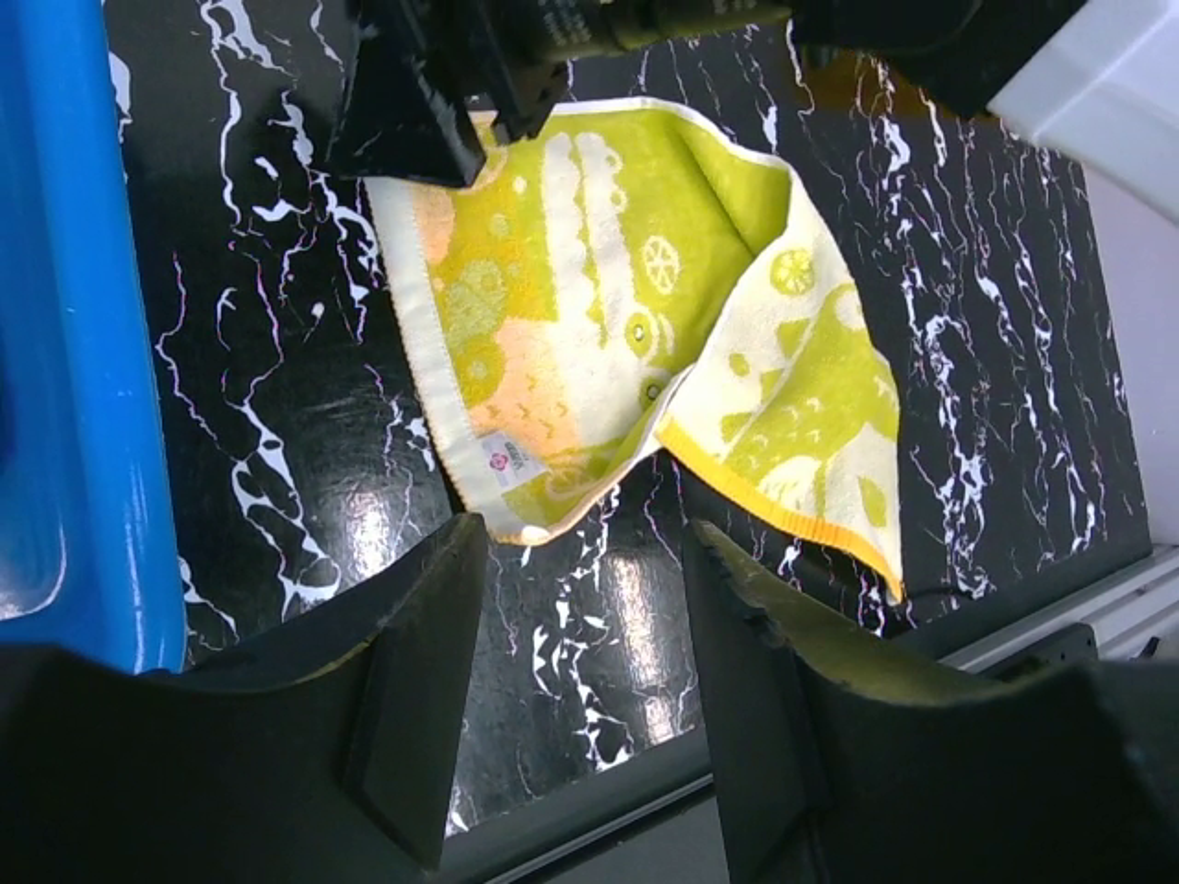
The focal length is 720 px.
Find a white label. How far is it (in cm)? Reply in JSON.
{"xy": [513, 468], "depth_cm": 36.0}
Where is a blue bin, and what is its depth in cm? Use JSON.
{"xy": [104, 498], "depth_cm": 18.8}
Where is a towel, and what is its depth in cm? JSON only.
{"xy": [632, 293], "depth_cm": 40.3}
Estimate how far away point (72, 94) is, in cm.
18.4
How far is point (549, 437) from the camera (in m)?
0.38
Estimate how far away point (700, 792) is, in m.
0.41
